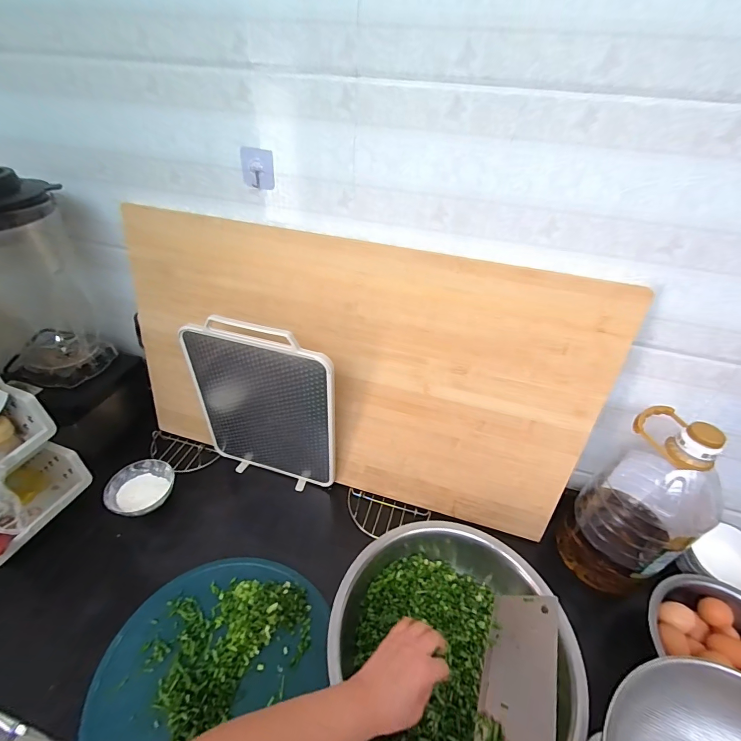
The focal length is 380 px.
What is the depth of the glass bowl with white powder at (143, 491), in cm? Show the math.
Endpoints: (104, 488), (172, 488)
Actual span ~ 13.8 cm
Span in pixels = 172 - 104 = 68 px
Depth = focal length * actual span / span in pixels = 380 * 13.8 / 68 = 77.1 cm
